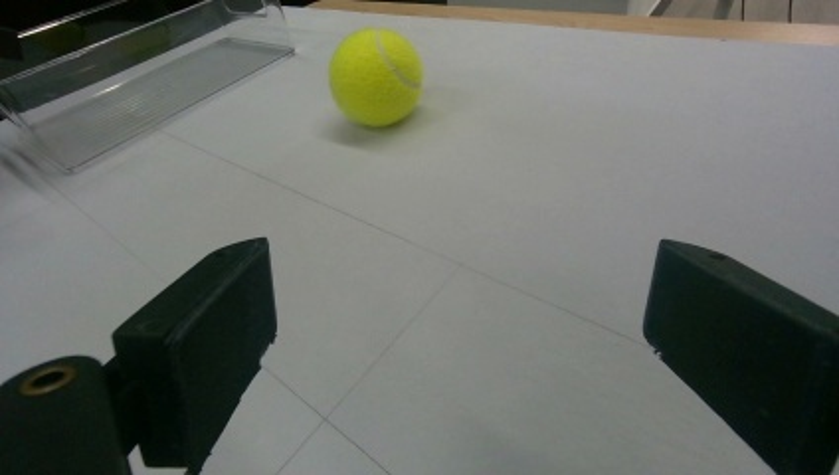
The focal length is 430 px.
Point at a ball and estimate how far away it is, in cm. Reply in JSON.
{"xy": [376, 78], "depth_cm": 28.3}
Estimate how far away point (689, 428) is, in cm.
14.4
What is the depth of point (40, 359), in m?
0.21
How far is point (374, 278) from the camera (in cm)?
21.8
